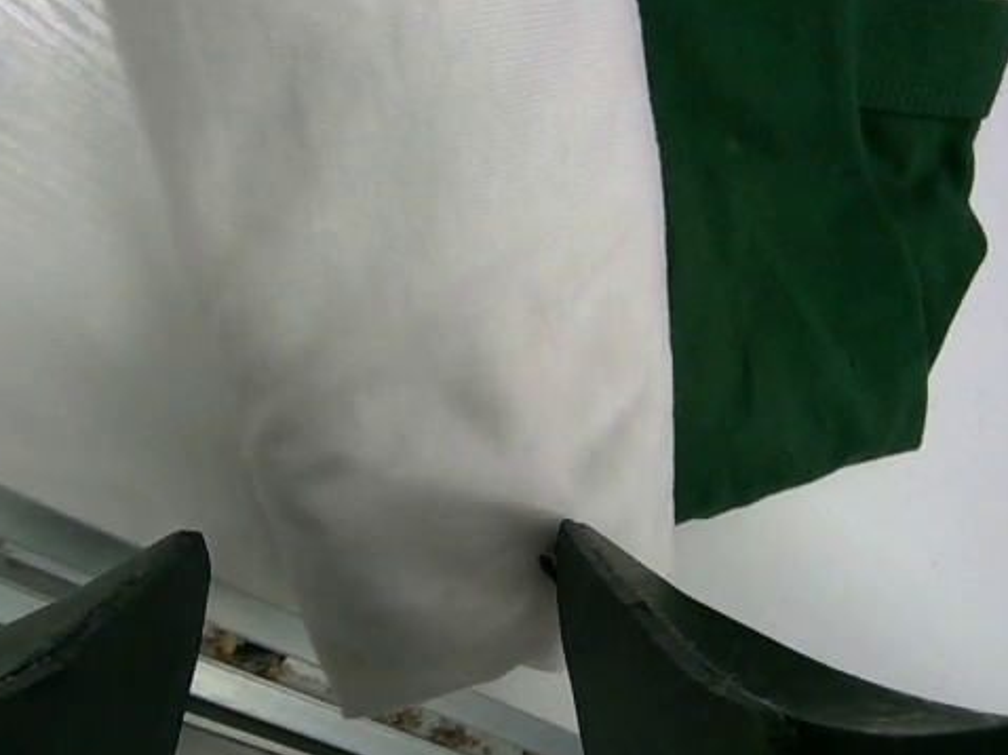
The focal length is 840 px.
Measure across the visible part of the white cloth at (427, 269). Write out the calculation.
True size: about 8.6 cm
Opposite edges: (214, 325), (661, 208)
Size in the image = sqrt((661 - 214)^2 + (325 - 208)^2) = 462 px
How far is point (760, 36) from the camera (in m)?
0.18
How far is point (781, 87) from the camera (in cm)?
18.2
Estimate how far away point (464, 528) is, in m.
0.15
